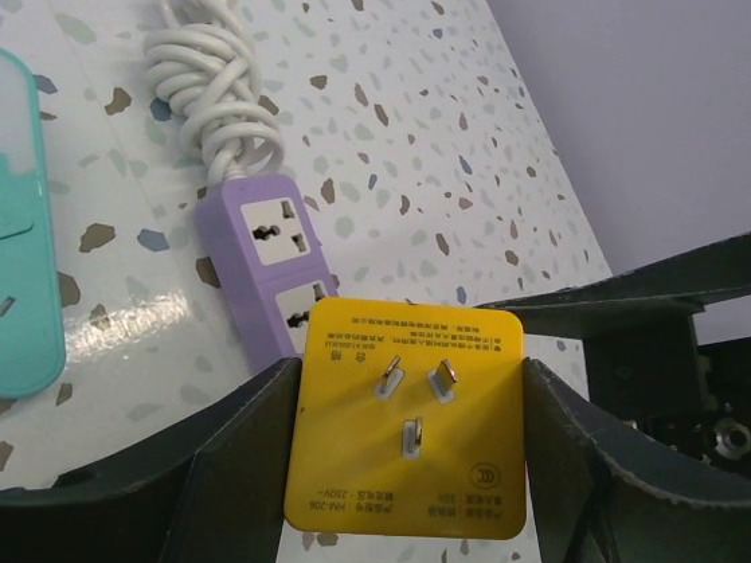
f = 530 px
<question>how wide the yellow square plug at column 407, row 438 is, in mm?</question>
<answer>57 mm.</answer>
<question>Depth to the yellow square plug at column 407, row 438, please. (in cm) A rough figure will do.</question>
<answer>13 cm.</answer>
